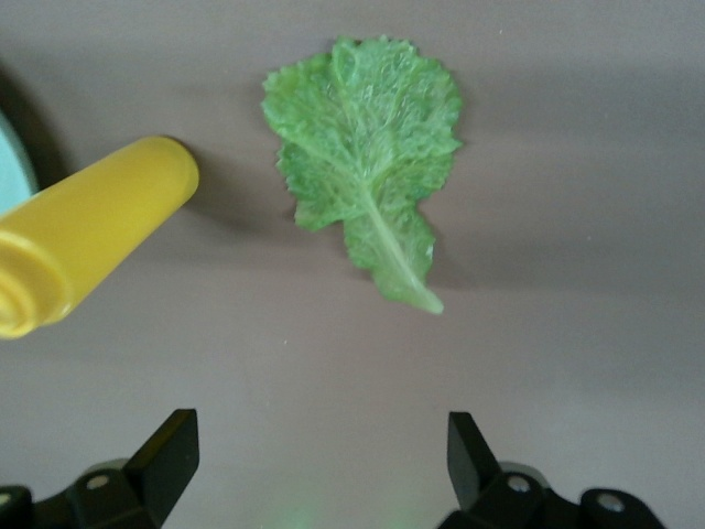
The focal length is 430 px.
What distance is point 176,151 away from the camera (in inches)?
10.47

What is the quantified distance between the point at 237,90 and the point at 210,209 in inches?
3.35

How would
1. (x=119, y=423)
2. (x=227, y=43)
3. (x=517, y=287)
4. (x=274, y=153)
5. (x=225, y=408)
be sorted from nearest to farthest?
1. (x=227, y=43)
2. (x=274, y=153)
3. (x=517, y=287)
4. (x=225, y=408)
5. (x=119, y=423)

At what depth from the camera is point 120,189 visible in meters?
0.22

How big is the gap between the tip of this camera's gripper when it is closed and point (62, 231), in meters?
0.14

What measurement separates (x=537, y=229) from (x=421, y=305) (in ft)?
0.31

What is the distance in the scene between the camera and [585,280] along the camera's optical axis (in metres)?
0.30

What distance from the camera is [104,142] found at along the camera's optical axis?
281 mm

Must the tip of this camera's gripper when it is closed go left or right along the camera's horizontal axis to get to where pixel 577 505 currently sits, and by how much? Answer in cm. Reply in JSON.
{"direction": "right", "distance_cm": 6.5}

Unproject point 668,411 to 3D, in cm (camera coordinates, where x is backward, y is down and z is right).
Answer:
(-36.1, 12.4, 26.7)

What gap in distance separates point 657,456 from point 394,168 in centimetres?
37.4

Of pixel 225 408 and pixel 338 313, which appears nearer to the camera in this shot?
pixel 338 313

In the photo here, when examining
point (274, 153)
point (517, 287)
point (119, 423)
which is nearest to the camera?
point (274, 153)

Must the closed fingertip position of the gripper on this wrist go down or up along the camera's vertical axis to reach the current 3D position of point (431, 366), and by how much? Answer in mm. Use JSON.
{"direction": "down", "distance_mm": 24}

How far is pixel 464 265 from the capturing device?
1.001 ft

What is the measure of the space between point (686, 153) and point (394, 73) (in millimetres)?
180

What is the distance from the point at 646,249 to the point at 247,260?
0.28 metres

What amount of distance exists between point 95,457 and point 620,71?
60.2cm

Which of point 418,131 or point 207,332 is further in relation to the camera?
point 207,332

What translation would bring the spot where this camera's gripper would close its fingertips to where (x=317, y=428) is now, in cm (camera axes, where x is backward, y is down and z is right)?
(-25.1, 9.8, -2.6)

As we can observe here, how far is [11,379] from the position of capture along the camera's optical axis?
1.383 ft

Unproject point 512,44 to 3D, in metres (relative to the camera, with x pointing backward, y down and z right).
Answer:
(-0.231, -0.121, 0.086)

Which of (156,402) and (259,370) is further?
(156,402)

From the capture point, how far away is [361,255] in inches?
11.19

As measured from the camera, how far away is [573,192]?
0.27 m

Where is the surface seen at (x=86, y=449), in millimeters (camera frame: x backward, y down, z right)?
(-473, 205, -301)

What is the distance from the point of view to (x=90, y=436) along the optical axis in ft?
1.51
